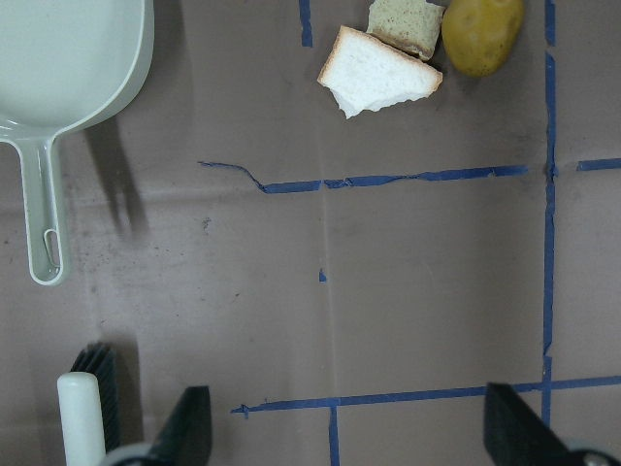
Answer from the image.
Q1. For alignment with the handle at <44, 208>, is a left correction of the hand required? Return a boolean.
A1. True

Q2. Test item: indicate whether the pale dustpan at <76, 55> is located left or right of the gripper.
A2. Left.

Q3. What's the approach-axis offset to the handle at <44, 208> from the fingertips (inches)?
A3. 9.3 in.

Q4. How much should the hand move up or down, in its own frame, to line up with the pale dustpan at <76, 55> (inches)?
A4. 7.8 in up.

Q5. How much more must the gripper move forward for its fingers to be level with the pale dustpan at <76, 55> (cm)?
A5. 30.1 cm.

